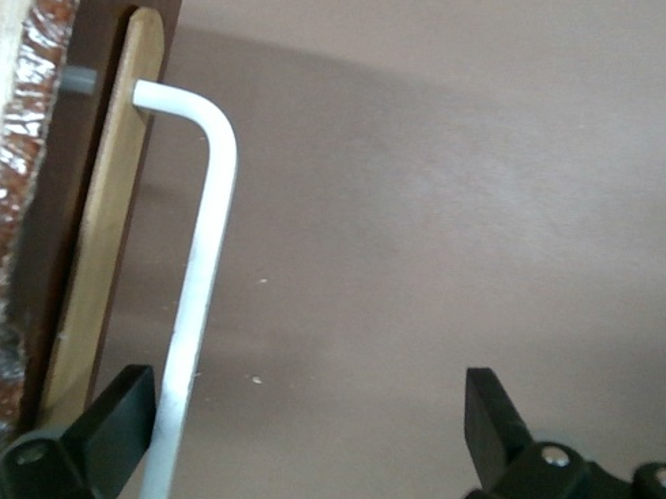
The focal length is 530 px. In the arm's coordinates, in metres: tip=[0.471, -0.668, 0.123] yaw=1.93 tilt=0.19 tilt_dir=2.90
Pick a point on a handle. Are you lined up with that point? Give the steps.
Handle: pixel (199, 273)
Spot straight below the gripper: (300, 325)
Error right in the picture ≈ -0.031 m
Error up in the picture ≈ 0.040 m
Picture right, in the arm's axes = (cos(yaw), sin(yaw)) = (cos(1.93), sin(1.93)) = (-0.352, 0.936)
Picture up, in the arm's axes = (-sin(yaw), cos(yaw)) = (-0.936, -0.352)
Move = error right · picture right + error up · picture up = -0.031 · (-0.352, 0.936) + 0.040 · (-0.936, -0.352) = (-0.027, -0.043) m
Target = tip + move = (0.471, -0.668) + (-0.027, -0.043) = (0.444, -0.711) m
Length of the move = √((-0.027)² + (-0.043)²) = 0.051 m
Lined up (within 0.02 m)? 0.051 ≥ 0.02, so no
